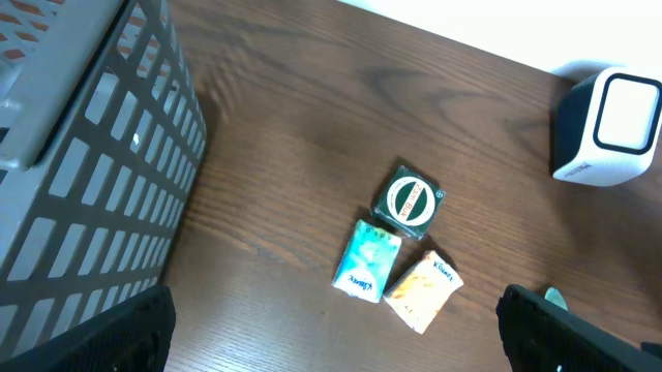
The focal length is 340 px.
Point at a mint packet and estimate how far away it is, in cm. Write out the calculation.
Location: (373, 246)
Edge pixels: (354, 295), (381, 228)
Size in pixels = √((381 - 354)² + (295 - 228)²) = 72 px
Real size ≈ 7.6 cm
Depth = focal length · real size / size in pixels = 340 · 7.6 / 72 = 35.9 cm
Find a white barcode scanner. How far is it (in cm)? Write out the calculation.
Location: (607, 114)
Edge pixels: (597, 185), (617, 68)
Size in pixels = √((617 - 597)² + (185 - 68)²) = 119 px
Real size ≈ 14.1 cm
Depth = focal length · real size / size in pixels = 340 · 14.1 / 119 = 40.3 cm
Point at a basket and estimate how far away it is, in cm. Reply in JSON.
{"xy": [104, 128], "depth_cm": 16.5}
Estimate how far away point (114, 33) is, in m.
0.142
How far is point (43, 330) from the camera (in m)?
0.160
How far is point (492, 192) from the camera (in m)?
0.419
